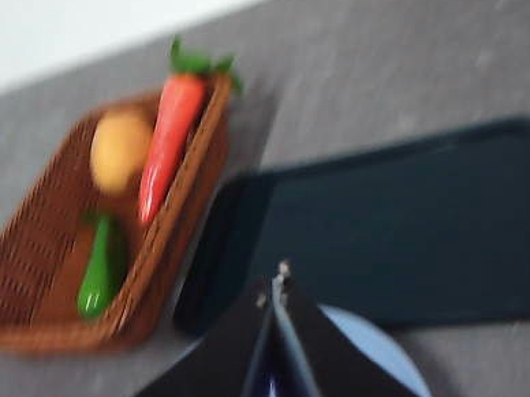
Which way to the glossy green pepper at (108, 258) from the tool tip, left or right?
From the hand's current position, the glossy green pepper at (108, 258) is to the left.
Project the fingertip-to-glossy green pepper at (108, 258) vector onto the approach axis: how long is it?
Moving straight along its axis, the tool tip reaches the level of the glossy green pepper at (108, 258) after 32.3 centimeters.
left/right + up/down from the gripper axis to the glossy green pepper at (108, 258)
The in-plane displacement from the gripper axis to the glossy green pepper at (108, 258) amounts to 12.9 centimeters to the left and 16.5 centimeters down.
